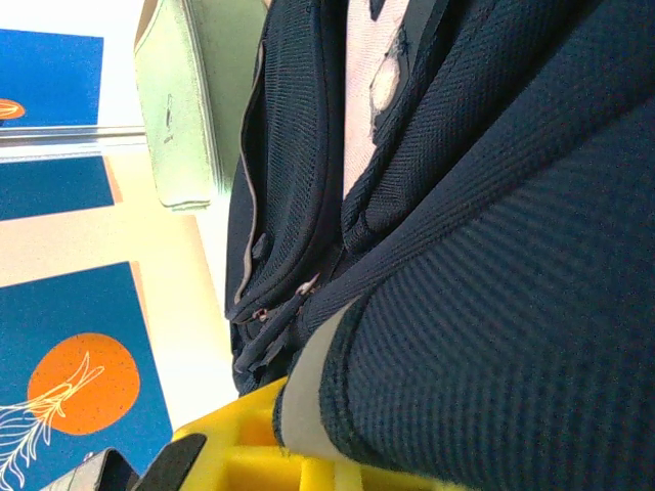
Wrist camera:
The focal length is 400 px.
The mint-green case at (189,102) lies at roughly 406 mm from the camera.
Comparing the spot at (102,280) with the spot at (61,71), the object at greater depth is the spot at (102,280).
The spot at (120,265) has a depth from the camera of 724 mm.
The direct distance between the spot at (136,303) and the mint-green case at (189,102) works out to 454 mm.
